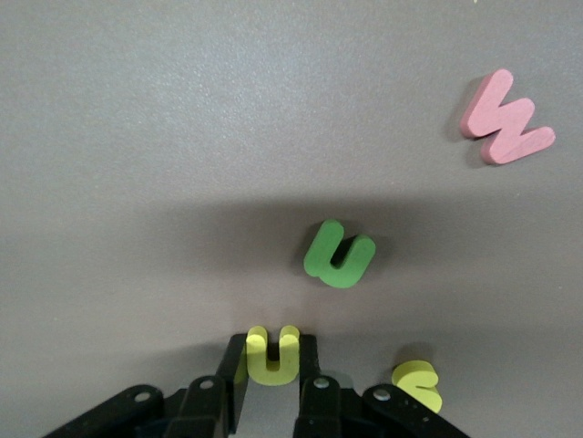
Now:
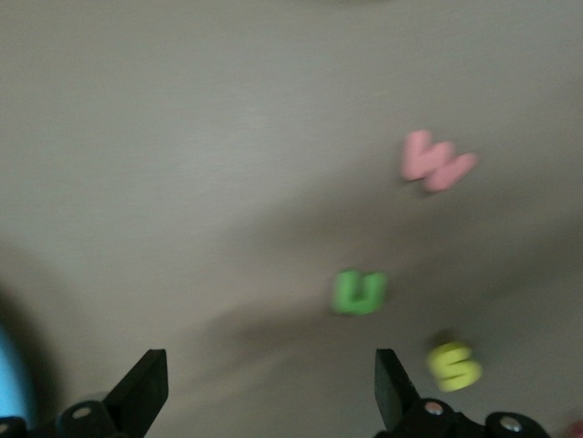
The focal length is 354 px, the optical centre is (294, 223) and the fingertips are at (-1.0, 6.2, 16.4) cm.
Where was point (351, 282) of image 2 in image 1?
[338, 239]
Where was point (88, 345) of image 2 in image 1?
out of view
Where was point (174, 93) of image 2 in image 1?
out of view
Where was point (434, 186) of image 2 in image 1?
[489, 155]
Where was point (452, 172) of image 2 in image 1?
[516, 145]
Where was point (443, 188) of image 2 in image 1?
[497, 161]
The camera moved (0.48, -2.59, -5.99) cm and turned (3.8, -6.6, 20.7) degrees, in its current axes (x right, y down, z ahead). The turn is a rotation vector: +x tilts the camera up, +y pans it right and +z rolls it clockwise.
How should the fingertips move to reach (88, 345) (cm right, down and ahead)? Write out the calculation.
Same point in image 1: out of view, so can't triangulate
Depth ~ 21.4 cm
Right of the camera ~ -12.6 cm
Down from the camera ~ 7.5 cm
Offset = (right, down, depth) - fingertips = (-12.6, 7.5, 21.4) - (-1.0, 6.2, 16.4) = (-11.6, 1.3, 5.0) cm
Between the fingers? no
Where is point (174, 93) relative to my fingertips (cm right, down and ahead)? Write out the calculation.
Same point in image 1: out of view, so can't triangulate
Depth ~ 19.4 cm
Right of the camera = (x - centre x) * depth / focal length = (174 - 294) * 19.4 / 354 = -6.6 cm
Down from the camera = (y - centre y) * depth / focal length = (93 - 223) * 19.4 / 354 = -7.1 cm
Offset = (right, down, depth) - fingertips = (-6.6, -7.1, 19.4) - (-1.0, 6.2, 16.4) = (-5.6, -13.3, 3.0) cm
Between the fingers? no
